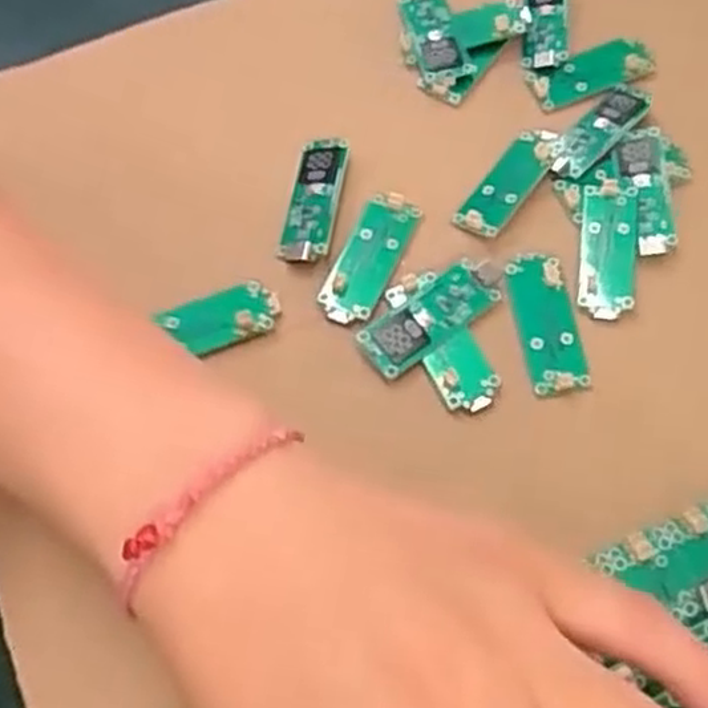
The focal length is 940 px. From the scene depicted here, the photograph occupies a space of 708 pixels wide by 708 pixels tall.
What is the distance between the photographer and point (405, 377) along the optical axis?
30.0 centimetres

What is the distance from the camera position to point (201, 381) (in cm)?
22.9

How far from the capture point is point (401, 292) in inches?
12.31

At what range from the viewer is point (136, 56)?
14.66 inches

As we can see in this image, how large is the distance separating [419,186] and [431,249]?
0.084 ft

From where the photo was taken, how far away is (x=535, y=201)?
324 mm

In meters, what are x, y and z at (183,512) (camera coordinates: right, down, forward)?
(-0.034, 0.032, 0.205)

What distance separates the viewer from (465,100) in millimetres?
345

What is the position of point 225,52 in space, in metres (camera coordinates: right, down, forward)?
(-0.050, -0.121, 0.372)

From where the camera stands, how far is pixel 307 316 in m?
0.32

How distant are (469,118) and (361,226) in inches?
2.45

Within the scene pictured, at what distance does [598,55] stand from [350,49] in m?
0.10

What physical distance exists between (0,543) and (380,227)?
0.498ft

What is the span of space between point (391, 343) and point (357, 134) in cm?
9.2

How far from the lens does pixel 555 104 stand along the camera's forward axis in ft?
1.12

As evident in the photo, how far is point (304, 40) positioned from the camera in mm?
367

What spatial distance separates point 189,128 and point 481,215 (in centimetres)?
12.3

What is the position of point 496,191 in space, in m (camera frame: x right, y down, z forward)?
(0.051, -0.058, 0.325)
